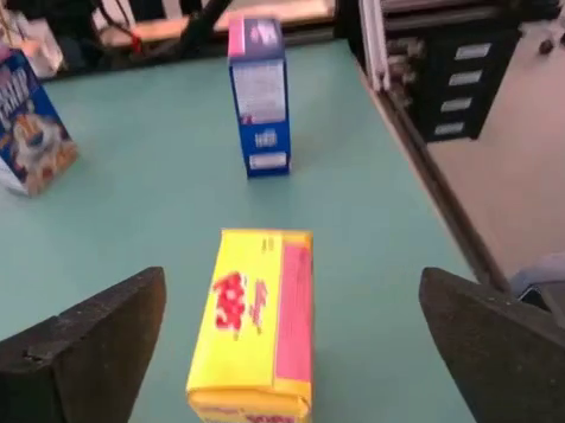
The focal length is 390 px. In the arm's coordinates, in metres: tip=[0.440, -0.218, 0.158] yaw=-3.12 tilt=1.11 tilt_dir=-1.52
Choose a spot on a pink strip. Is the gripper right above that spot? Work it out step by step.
Pink strip: pixel (294, 320)
Spot straight below the gripper: (294, 341)
Offset right in the image ≈ 0.000 m
Offset up in the image ≈ 0.007 m
Image right, in the arm's axes = (cos(yaw), sin(yaw)) = (cos(-3.12), sin(-3.12)) = (-1.000, -0.022)
Image up, in the arm's axes = (-sin(yaw), cos(yaw)) = (0.022, -1.000)
Move = offset right × image right + offset up × image up = 0.000 × (-1.000, -0.022) + 0.007 × (0.022, -1.000) = (0.000, -0.007) m
New position = tip + move = (0.440, -0.218) + (0.000, -0.007) = (0.440, -0.225) m
Length of the move = √(0.000² + (-0.007)²) = 0.007 m
Lined up (within 0.02 m)? 0.007 < 0.02, so yes
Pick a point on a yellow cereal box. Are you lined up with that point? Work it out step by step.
Yellow cereal box: pixel (249, 378)
Spot straight below the gripper: (294, 341)
Offset right in the image ≈ -0.015 m
Offset up in the image ≈ -0.013 m
Image right, in the arm's axes = (cos(yaw), sin(yaw)) = (cos(-3.12), sin(-3.12)) = (-1.000, -0.022)
Image up, in the arm's axes = (-sin(yaw), cos(yaw)) = (0.022, -1.000)
Move = offset right × image right + offset up × image up = -0.015 × (-1.000, -0.022) + (-0.013) × (0.022, -1.000) = (0.015, 0.013) m
New position = tip + move = (0.440, -0.218) + (0.015, 0.013) = (0.455, -0.205) m
Length of the move = √(0.015² + 0.013²) = 0.01985 m
Lined up (within 0.02 m)? 0.01985 < 0.02, so yes
